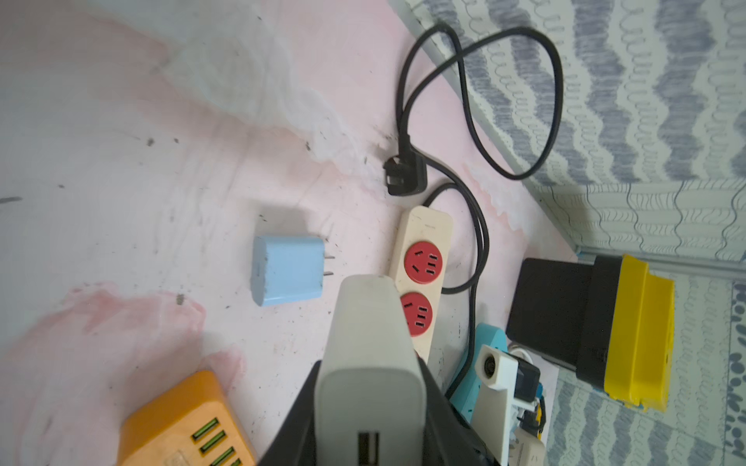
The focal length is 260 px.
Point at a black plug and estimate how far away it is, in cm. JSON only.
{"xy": [405, 167], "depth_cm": 22.6}
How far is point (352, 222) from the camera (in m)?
0.23
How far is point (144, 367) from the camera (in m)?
0.14
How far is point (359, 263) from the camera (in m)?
0.23
